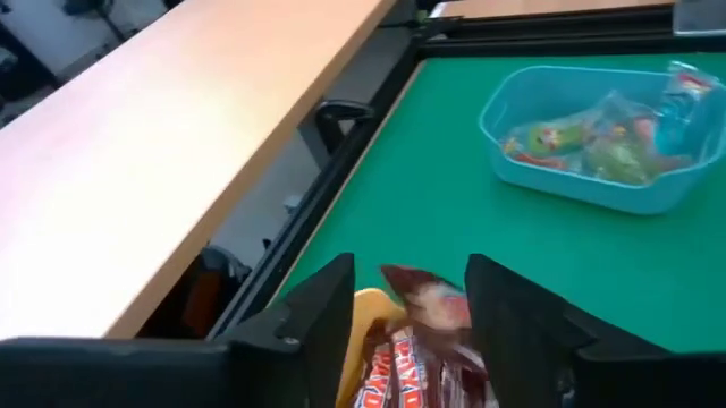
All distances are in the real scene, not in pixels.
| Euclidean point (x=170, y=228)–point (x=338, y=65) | 340 millimeters |
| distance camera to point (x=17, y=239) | 478 millimeters |
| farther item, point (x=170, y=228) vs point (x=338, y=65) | point (x=338, y=65) |
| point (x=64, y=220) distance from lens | 475 millimeters |
